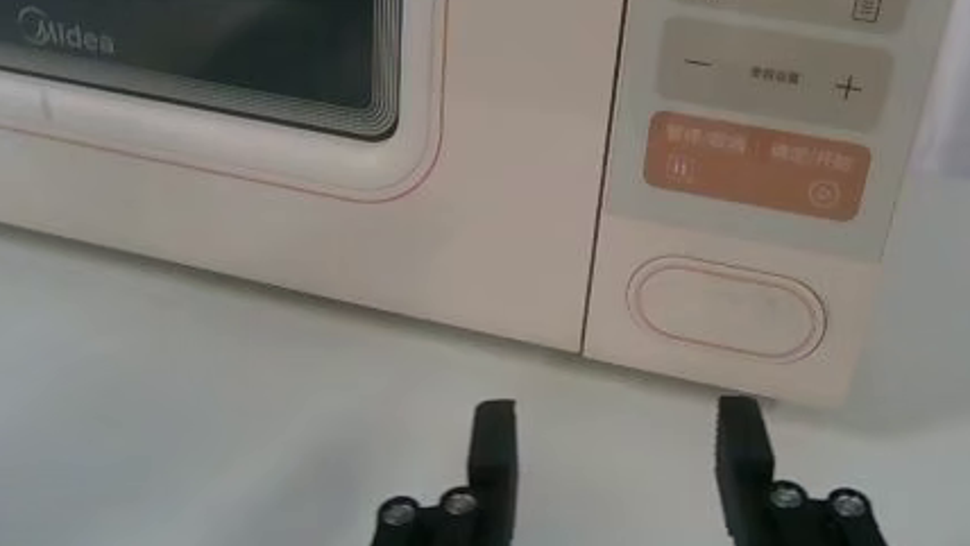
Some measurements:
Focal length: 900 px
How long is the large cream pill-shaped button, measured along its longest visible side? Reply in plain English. Based on the photo, the length of the large cream pill-shaped button is estimated at 2.3 inches.
